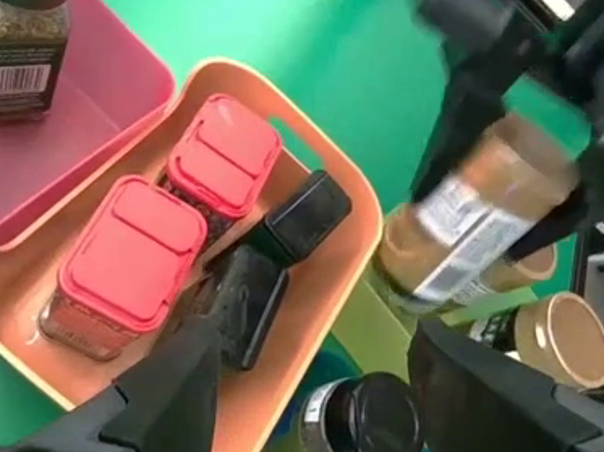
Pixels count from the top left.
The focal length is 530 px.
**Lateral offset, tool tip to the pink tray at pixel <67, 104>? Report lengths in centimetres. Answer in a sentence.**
The lateral offset of the pink tray at pixel <67, 104> from the gripper fingertips is 13 cm to the left.

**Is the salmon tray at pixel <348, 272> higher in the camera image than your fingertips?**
Yes.

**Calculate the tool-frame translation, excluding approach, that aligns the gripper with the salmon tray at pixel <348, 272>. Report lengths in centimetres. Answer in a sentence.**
Aligning the claw with the salmon tray at pixel <348, 272> in the gripper frame takes 4 cm to the right and 6 cm down.

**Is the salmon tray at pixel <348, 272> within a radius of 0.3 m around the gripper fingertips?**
Yes.

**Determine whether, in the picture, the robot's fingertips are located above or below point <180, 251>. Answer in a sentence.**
The robot's fingertips appear below point <180, 251> in the picture.

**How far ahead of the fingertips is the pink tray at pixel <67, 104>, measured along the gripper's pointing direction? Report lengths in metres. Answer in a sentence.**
The gripper's remaining advance to be level with the pink tray at pixel <67, 104> is 0.24 m.

